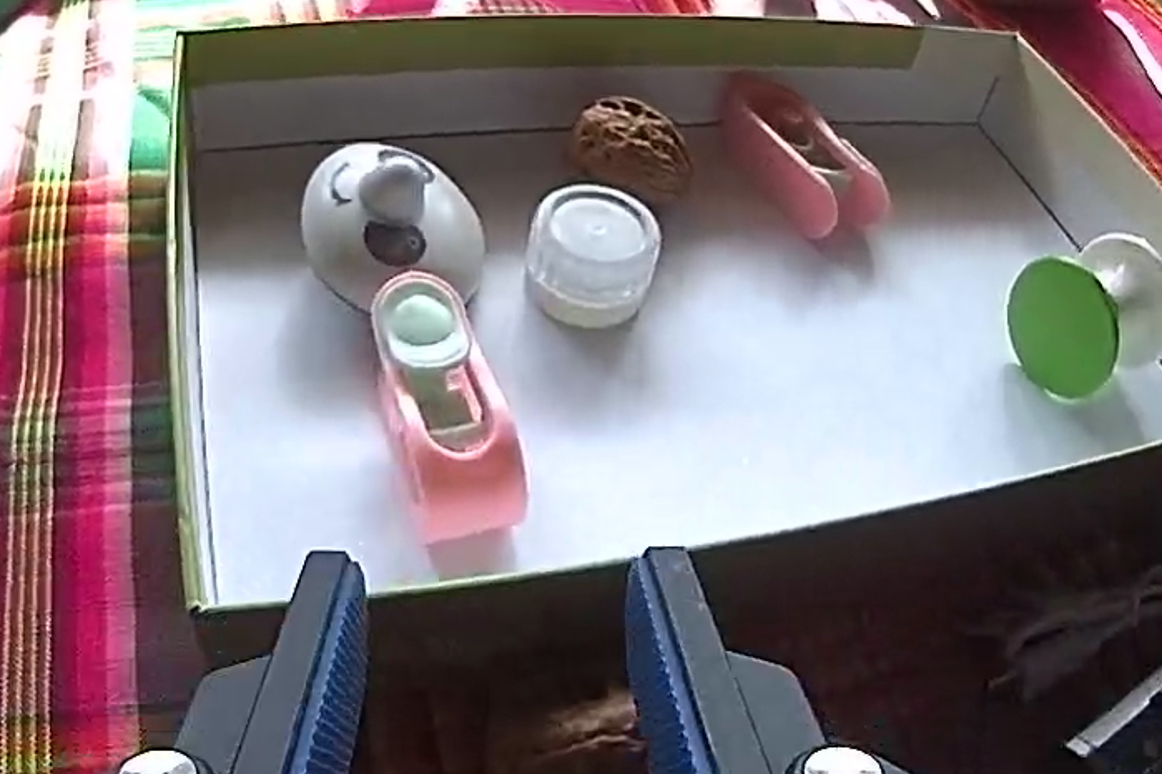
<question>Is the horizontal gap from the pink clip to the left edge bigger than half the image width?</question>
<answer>Yes</answer>
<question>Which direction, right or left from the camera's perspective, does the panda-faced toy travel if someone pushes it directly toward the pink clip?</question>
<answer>Right</answer>
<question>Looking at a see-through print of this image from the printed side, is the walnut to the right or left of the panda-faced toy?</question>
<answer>Right</answer>
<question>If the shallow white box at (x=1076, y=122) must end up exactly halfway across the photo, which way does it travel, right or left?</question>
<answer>Left</answer>
